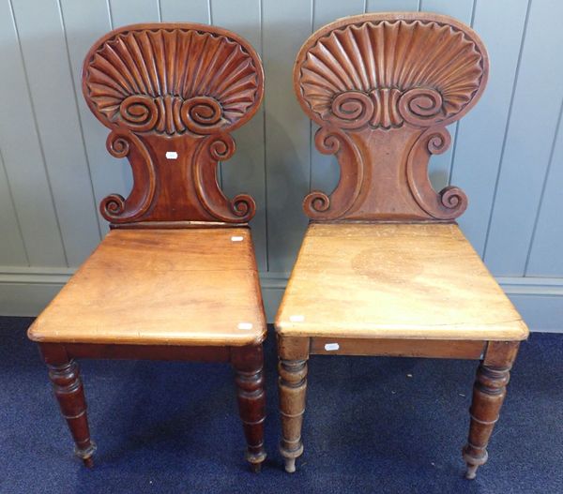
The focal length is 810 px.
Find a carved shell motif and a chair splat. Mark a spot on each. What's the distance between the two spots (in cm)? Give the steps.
Carved shell motif: pixel (391, 74), depth ≈ 168.3 cm
Chair splat: pixel (388, 110), depth ≈ 169.8 cm
Gap in the image plane ≈ 7.1 cm
Depth gap = 169.8 − 168.3 = 1.5 cm
Distance = √(gap in the image plane² + depth gap²) = √(7.1² + 1.5²) = 7.3 cm
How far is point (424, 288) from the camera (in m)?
1.531
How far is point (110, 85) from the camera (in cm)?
170.8
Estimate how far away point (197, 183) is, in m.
1.755
